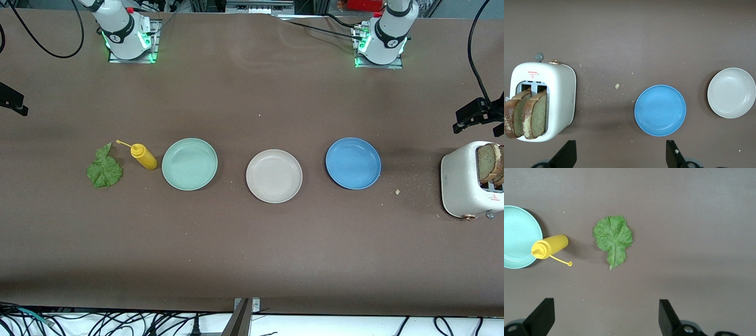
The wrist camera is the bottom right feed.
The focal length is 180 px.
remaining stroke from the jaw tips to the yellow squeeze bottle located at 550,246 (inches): 11
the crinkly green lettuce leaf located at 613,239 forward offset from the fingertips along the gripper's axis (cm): 39
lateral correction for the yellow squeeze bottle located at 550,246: left
